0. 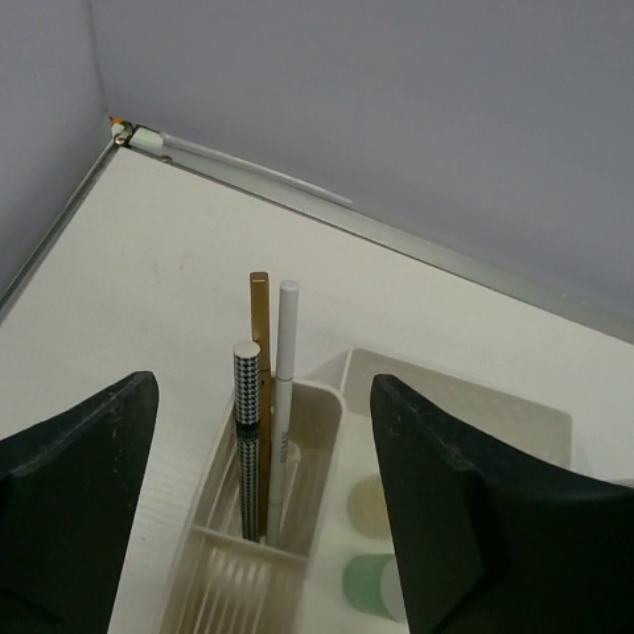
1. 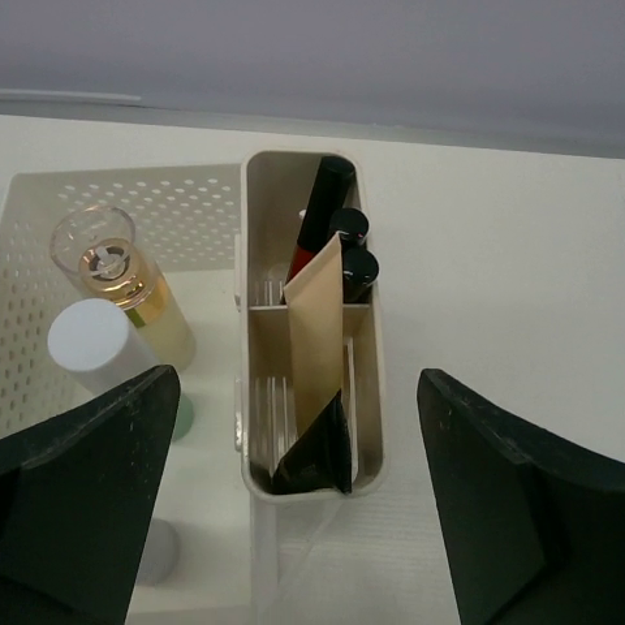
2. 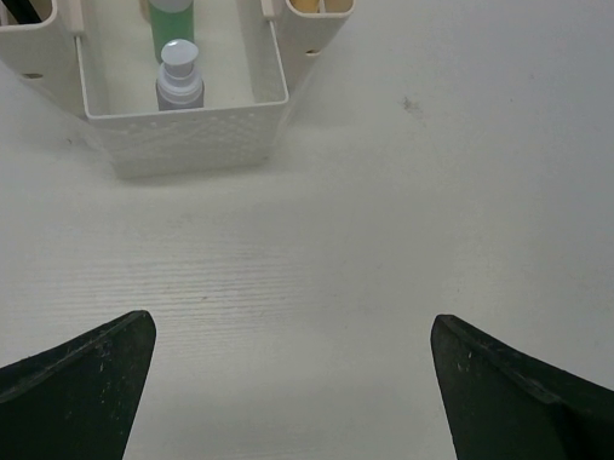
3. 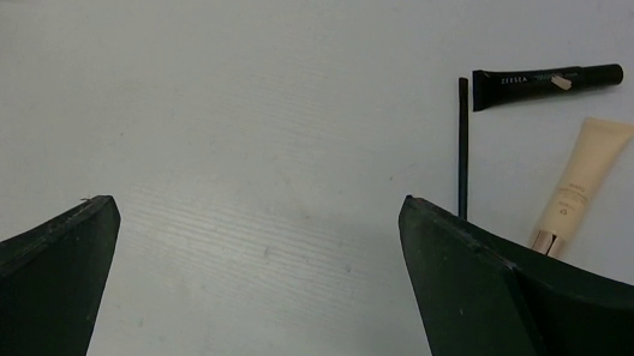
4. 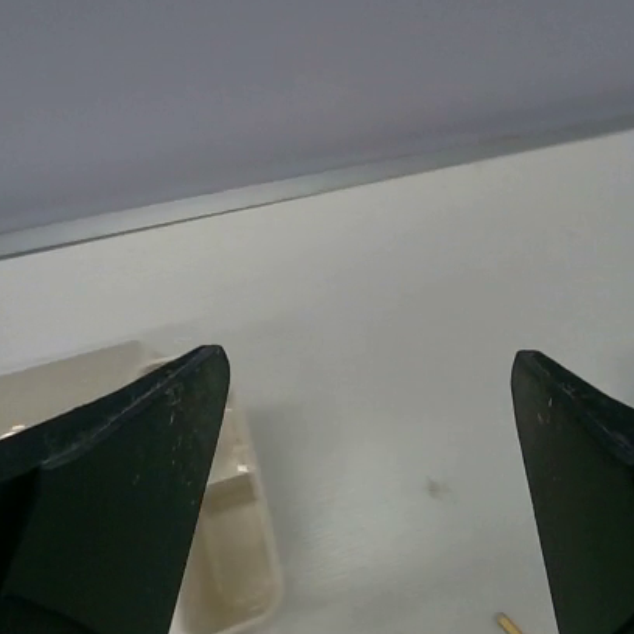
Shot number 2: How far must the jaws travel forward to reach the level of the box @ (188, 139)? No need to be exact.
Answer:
Approx. 0.18 meters.
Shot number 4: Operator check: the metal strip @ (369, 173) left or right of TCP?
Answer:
For the metal strip @ (369, 173), it's left.
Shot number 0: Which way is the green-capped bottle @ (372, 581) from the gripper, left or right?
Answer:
Looks like right.
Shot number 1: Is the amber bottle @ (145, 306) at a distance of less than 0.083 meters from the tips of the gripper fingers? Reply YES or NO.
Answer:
NO
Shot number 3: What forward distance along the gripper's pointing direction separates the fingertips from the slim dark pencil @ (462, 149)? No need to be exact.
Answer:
The slim dark pencil @ (462, 149): 0.12 meters.
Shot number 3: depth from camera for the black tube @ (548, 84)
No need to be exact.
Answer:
The camera is 0.32 meters from the black tube @ (548, 84).
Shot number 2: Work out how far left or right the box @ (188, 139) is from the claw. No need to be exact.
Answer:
My estimate is 0.08 meters left.
